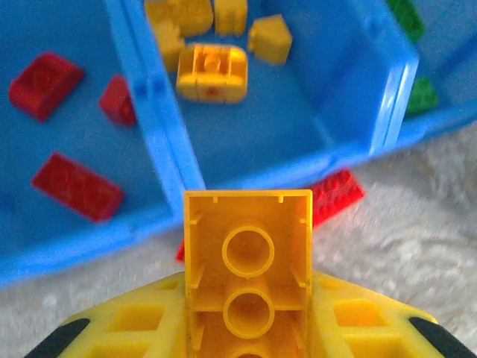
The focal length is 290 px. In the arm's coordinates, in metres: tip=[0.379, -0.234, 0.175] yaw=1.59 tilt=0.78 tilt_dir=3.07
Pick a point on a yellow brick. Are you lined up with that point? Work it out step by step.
Yellow brick: pixel (247, 261)
Spot straight below the gripper: (246, 289)
Gap right in the picture ≈ -0.001 m
Gap up in the picture ≈ 0.008 m
Picture right, in the arm's axes = (cos(yaw), sin(yaw)) = (cos(1.59), sin(1.59)) = (-0.019, 1.000)
Picture up, in the arm's axes = (-sin(yaw), cos(yaw)) = (-1.000, -0.019)
Move = gap right × picture right + gap up × picture up = -0.001 × (-0.019, 1.000) + 0.008 × (-1.000, -0.019) = (-0.008, -0.001) m
New position = tip + move = (0.379, -0.234) + (-0.008, -0.001) = (0.371, -0.235) m
Distance to move = √((-0.008)² + (-0.001)²) = 0.008 m
Lined up (within 0.02 m)? 0.008 < 0.02, so yes
